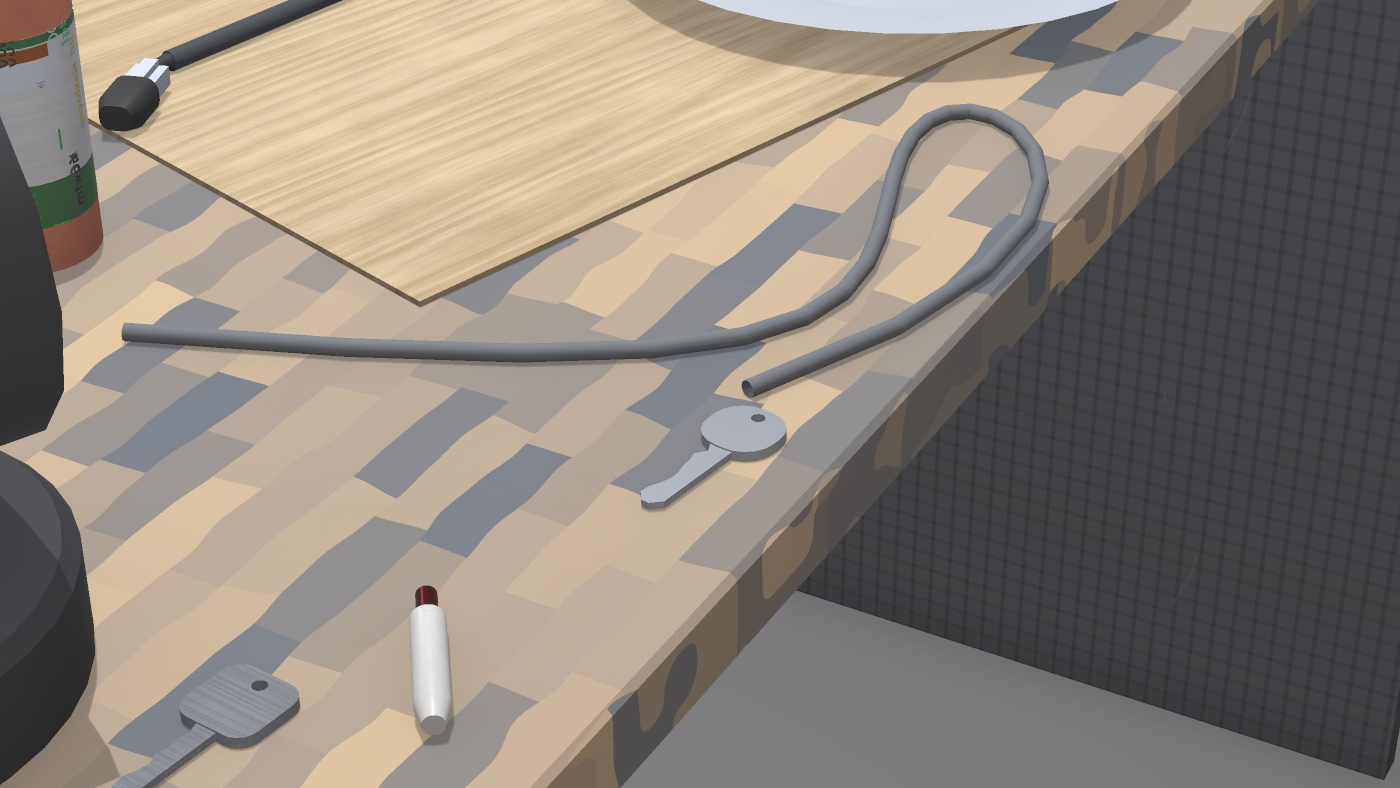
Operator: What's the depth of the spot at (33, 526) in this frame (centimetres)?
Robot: 64.0
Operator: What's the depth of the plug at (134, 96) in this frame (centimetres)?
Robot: 88.3
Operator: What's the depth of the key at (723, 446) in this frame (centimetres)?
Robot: 72.6
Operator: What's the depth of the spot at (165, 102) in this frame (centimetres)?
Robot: 90.6
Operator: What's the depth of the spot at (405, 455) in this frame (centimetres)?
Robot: 72.9
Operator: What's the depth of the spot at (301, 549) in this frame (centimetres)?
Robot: 69.2
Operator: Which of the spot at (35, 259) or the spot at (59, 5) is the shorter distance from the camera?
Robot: spot at (35, 259)
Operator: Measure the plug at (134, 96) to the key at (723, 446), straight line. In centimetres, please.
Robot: 27.0
